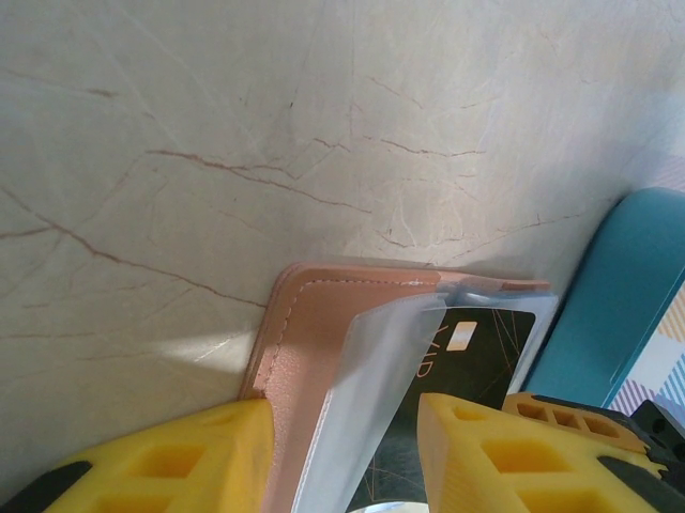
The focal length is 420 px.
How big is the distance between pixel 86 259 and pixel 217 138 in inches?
0.96

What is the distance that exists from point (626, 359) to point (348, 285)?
0.684ft

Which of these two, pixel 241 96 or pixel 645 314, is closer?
pixel 241 96

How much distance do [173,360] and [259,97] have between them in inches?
1.83

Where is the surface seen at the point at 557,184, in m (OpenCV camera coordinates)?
(0.087, -0.029, 0.164)

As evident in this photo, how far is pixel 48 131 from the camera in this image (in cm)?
4.7

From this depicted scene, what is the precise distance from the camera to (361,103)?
0.253 ft

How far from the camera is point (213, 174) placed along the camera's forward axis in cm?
6.3

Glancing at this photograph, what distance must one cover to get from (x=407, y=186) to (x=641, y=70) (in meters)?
0.15

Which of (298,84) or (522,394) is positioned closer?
(298,84)

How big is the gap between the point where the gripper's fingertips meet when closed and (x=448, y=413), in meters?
0.03

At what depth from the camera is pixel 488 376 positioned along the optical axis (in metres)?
0.14

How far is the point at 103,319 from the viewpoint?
2.40 inches

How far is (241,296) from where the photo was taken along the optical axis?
7.7cm

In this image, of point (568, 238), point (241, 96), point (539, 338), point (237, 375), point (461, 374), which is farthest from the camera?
point (539, 338)

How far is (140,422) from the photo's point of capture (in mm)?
74

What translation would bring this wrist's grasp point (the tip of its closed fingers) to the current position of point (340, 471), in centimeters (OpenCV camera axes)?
(0.1, 3.0, 3.4)

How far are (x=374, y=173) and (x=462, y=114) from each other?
3.1 centimetres

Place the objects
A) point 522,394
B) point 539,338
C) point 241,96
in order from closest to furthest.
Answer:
point 241,96 → point 522,394 → point 539,338

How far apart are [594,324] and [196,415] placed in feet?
0.77

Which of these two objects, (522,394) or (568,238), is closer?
(522,394)

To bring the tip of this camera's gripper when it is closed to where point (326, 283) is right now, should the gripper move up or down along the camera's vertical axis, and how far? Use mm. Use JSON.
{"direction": "up", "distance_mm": 30}

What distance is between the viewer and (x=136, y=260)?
0.199 feet

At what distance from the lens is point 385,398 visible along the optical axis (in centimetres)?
12.6

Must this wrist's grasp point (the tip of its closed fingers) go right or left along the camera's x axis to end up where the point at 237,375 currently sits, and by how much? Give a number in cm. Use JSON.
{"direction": "left", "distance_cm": 2.1}

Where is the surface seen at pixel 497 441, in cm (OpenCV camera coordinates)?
(2.7, 3.1, 7.0)

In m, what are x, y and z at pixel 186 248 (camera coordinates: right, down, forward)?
(-0.023, -0.001, 0.065)
